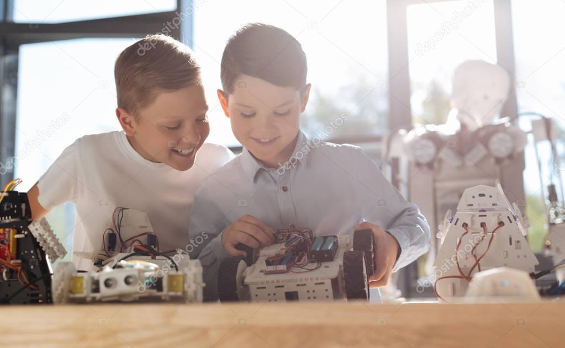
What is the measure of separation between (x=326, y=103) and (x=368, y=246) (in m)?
1.53

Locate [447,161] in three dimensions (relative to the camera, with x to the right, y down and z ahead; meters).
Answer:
(0.67, -0.05, 2.18)

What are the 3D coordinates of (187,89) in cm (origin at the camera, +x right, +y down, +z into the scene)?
(-21, -19, 119)

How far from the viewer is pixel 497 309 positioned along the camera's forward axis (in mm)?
598

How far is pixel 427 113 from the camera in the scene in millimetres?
2605

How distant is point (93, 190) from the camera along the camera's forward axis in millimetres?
1229

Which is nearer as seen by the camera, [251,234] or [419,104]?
[251,234]

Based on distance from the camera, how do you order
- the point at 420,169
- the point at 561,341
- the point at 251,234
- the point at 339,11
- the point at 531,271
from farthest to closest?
the point at 420,169 > the point at 339,11 > the point at 251,234 > the point at 531,271 > the point at 561,341

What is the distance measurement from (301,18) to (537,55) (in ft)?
4.17

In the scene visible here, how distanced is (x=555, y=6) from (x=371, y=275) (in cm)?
148

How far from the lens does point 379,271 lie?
1.06 meters

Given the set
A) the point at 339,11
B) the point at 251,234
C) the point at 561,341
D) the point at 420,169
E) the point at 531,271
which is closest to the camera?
the point at 561,341

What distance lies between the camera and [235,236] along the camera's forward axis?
1099 mm

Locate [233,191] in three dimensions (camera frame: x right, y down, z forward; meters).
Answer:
(-0.11, 0.04, 1.20)

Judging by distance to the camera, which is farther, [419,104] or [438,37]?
[419,104]

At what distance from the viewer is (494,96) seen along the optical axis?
214cm

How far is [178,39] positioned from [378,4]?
1.00m

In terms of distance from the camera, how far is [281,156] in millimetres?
1199

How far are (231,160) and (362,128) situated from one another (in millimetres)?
1494

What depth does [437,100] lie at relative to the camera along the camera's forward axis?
2564mm

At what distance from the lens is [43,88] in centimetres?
203

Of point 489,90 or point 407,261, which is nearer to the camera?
point 407,261

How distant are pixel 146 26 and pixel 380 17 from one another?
0.96 m
